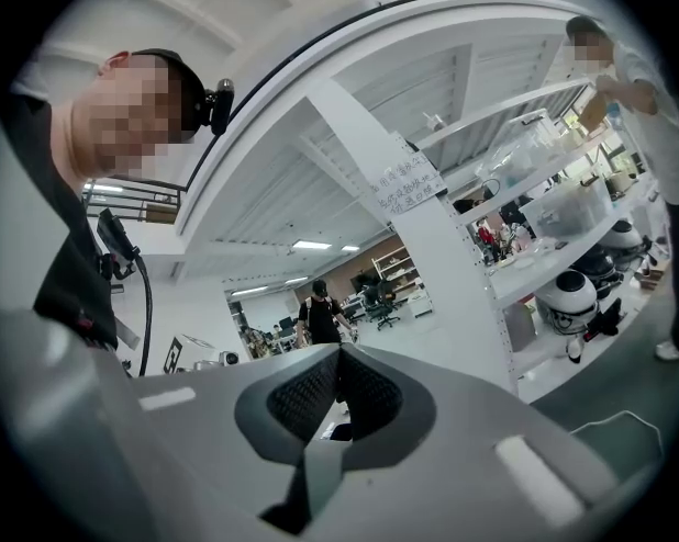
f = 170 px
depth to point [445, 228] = 58 cm.
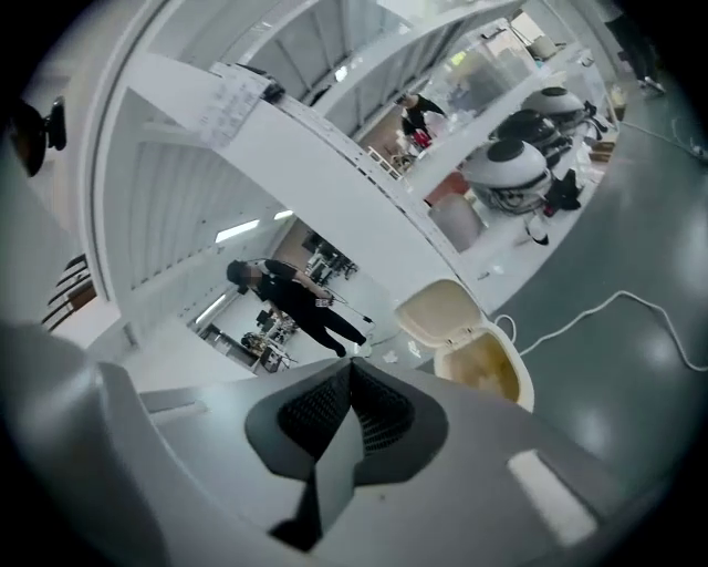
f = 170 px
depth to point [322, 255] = 518 cm.
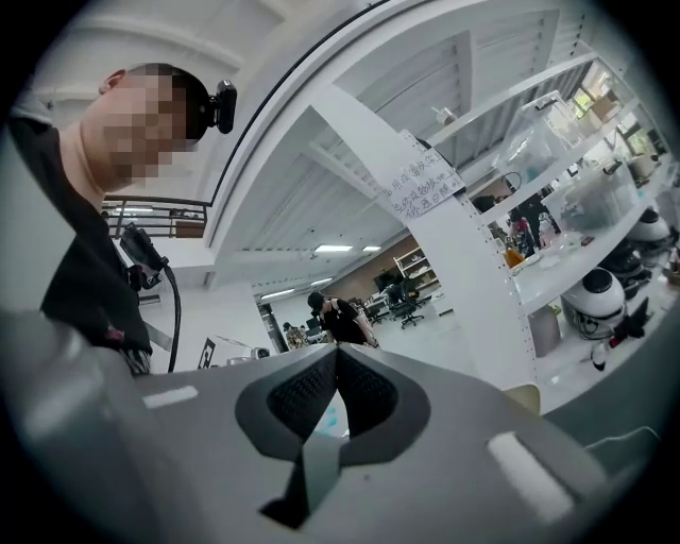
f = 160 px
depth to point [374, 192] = 283 cm.
